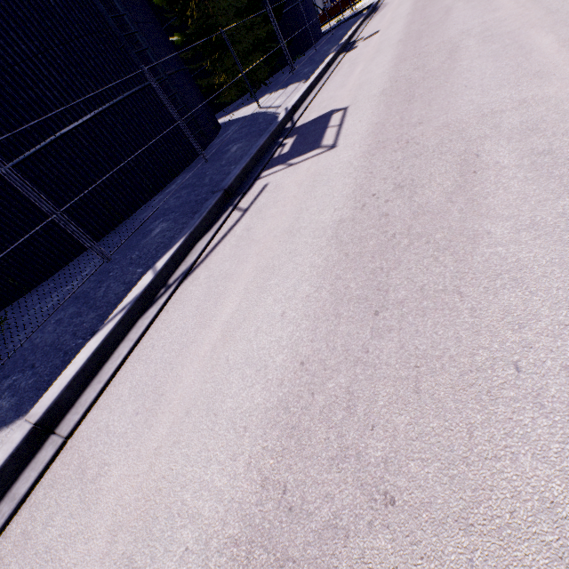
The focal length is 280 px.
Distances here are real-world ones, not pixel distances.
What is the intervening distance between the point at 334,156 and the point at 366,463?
4984mm

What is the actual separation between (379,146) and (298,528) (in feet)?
16.3

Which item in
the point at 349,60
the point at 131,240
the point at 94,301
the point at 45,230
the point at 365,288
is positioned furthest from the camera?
the point at 349,60

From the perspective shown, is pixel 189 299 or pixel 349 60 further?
pixel 349 60

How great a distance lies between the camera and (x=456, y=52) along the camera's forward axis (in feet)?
19.5

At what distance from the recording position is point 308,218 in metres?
4.11

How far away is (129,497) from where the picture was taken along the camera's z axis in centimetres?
233

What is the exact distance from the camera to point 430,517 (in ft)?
4.64

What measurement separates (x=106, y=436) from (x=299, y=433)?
2.26 m

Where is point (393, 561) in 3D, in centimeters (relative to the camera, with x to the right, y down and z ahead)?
(53, 134, 137)

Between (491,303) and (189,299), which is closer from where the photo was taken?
(491,303)

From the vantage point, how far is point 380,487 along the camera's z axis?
1590 mm

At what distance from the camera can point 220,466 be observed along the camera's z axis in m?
2.14

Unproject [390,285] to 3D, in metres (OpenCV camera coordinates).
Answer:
(0.95, 0.01, 2.54)

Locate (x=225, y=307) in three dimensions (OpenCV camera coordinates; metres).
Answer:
(-0.74, 0.28, 3.57)

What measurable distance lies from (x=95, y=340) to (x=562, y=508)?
479 centimetres

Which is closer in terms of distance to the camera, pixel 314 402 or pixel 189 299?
pixel 314 402

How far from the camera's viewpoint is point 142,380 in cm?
334

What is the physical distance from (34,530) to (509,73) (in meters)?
7.92

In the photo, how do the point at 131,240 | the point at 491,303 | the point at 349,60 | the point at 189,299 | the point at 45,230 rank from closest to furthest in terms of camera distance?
the point at 491,303 → the point at 189,299 → the point at 131,240 → the point at 45,230 → the point at 349,60

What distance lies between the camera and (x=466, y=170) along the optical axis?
315cm

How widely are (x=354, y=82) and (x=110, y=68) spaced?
8.07 m

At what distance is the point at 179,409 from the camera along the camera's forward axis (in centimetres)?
274
